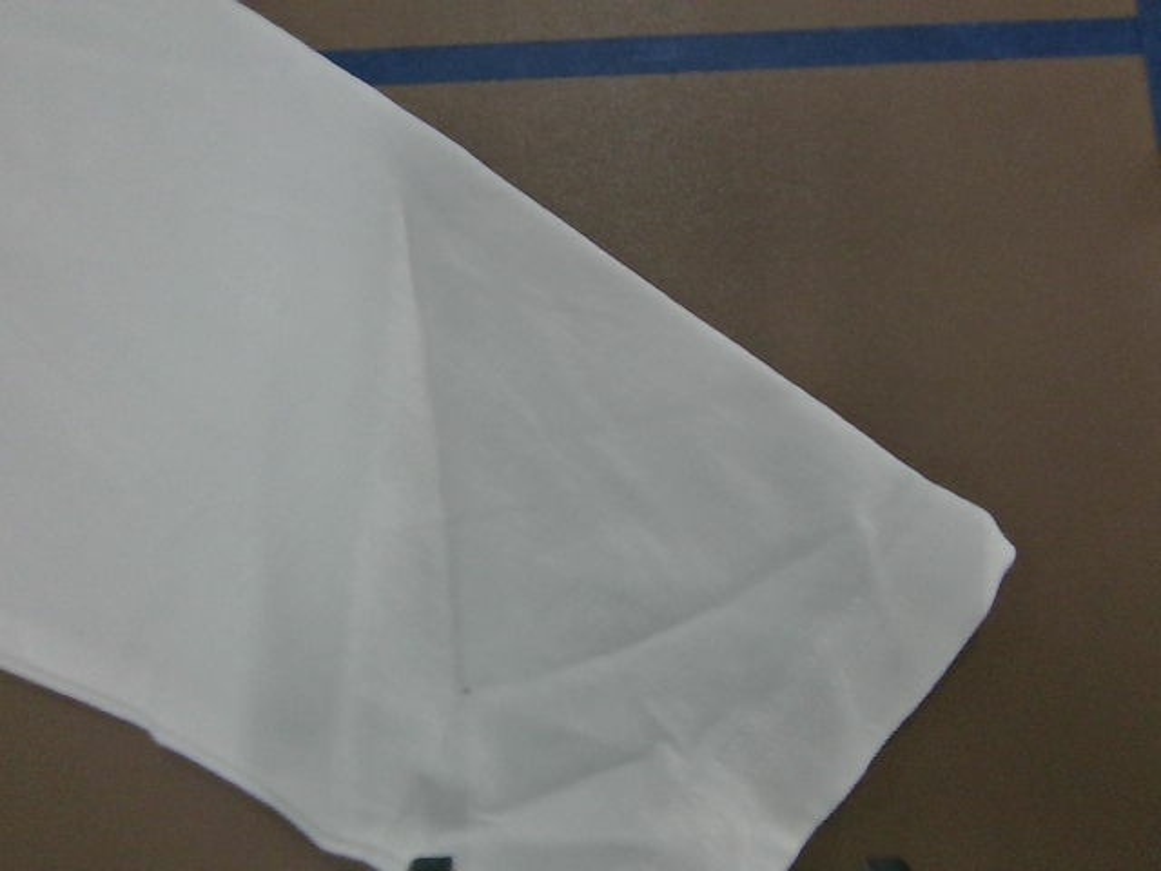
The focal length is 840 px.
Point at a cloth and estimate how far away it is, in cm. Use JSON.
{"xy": [396, 508], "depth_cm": 18.3}
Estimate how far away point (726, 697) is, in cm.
17.3
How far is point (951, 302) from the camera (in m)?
0.19
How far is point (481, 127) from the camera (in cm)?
19.9
